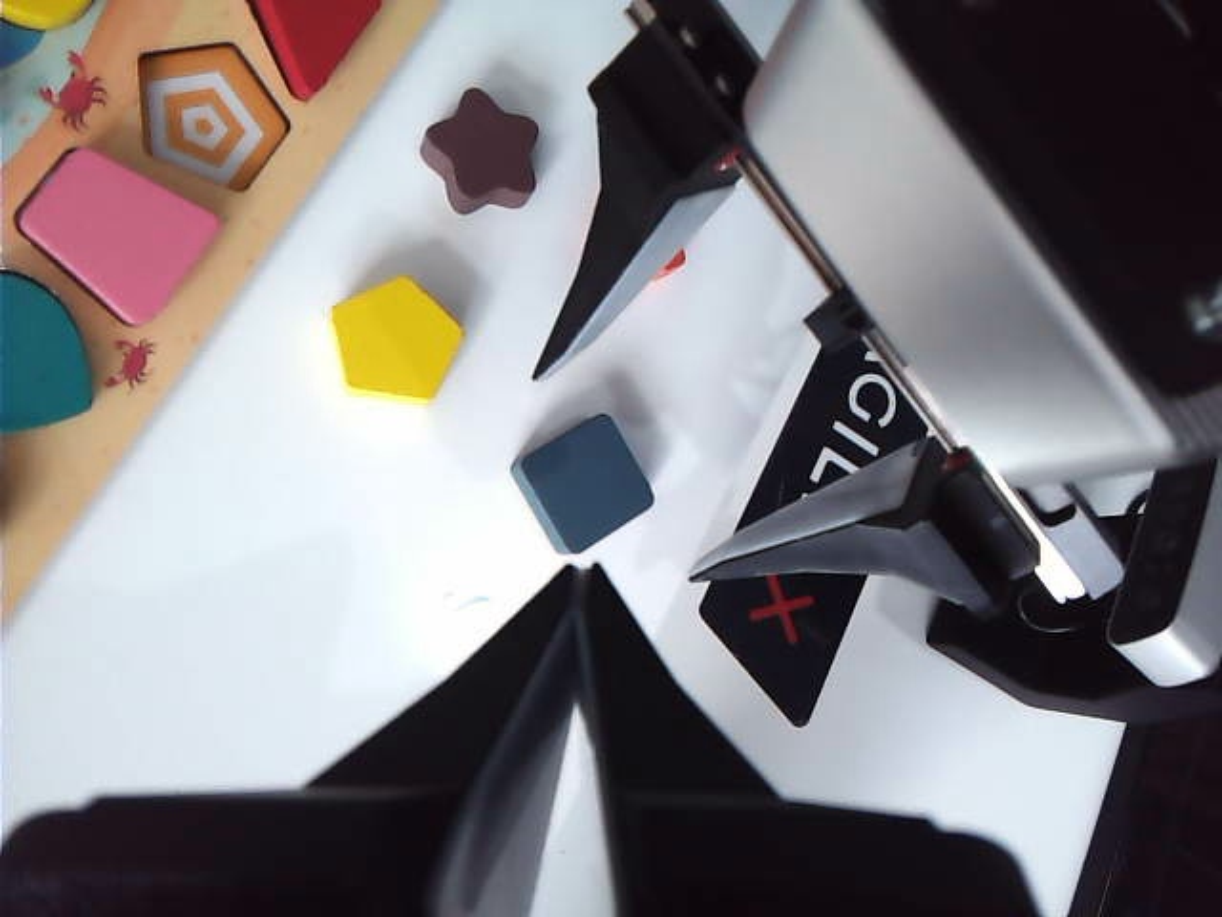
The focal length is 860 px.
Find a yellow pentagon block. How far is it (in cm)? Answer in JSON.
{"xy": [396, 339], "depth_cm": 25.8}
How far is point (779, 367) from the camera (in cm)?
32.6
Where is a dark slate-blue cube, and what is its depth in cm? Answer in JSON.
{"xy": [583, 482], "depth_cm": 27.7}
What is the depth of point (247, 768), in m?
0.235
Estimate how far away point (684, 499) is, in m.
0.303
